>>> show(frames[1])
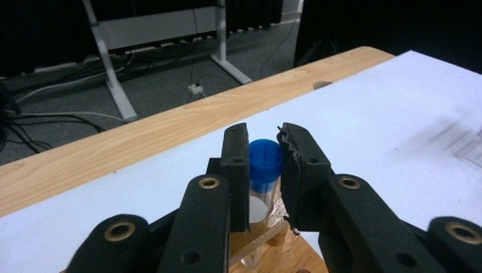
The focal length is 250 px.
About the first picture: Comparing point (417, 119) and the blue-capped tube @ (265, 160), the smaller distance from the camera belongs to the blue-capped tube @ (265, 160).
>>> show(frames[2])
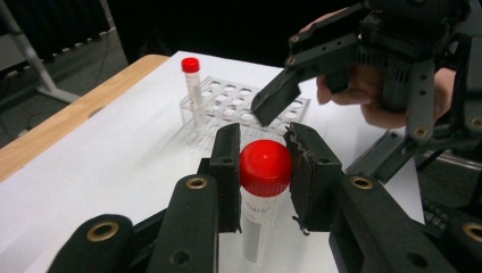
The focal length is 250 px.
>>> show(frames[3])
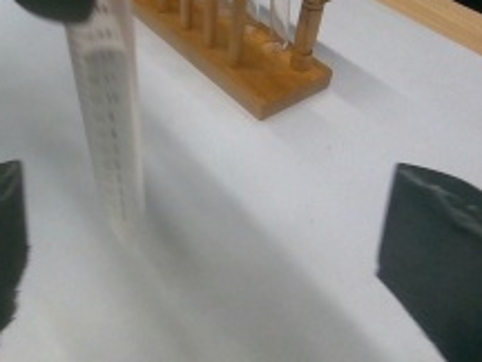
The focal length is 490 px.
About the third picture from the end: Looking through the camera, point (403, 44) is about 39.8 in away.
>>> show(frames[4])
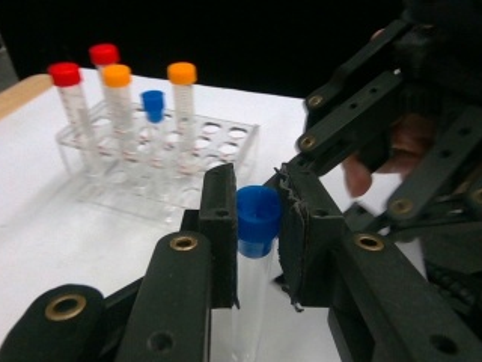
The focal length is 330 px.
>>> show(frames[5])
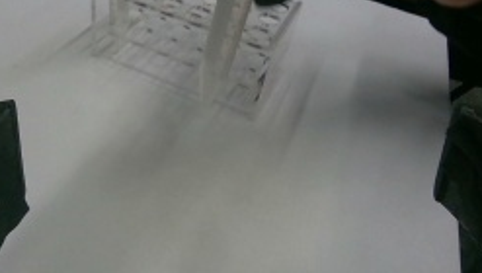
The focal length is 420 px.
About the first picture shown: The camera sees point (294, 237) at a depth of 7.2 in.
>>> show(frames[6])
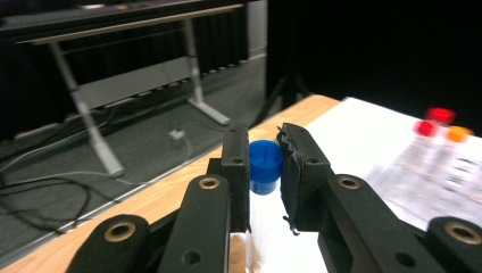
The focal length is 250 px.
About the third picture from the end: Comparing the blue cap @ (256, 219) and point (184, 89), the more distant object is point (184, 89).
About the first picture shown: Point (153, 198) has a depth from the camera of 8.7 in.
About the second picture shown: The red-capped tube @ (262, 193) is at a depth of 3.5 in.
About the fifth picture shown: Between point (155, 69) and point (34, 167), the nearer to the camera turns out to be point (34, 167).
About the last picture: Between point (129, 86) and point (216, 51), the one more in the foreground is point (129, 86).
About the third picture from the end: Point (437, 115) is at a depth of 5.5 in.
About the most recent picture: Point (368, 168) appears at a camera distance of 16.3 in.
